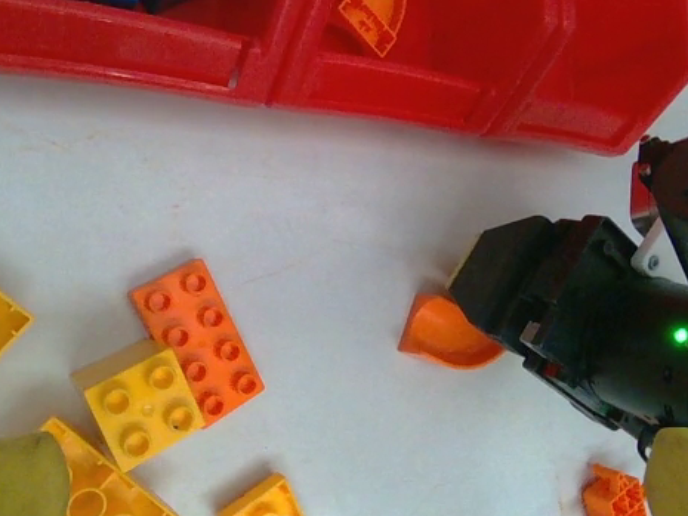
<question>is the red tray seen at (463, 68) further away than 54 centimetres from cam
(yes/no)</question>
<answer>no</answer>
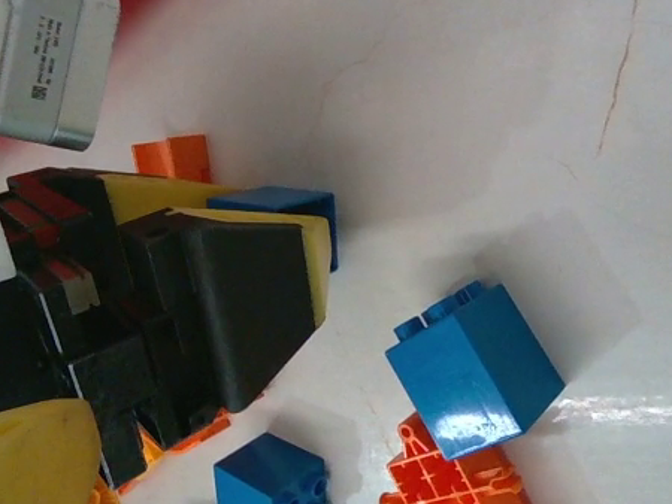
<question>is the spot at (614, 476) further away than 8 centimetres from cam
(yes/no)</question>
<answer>yes</answer>
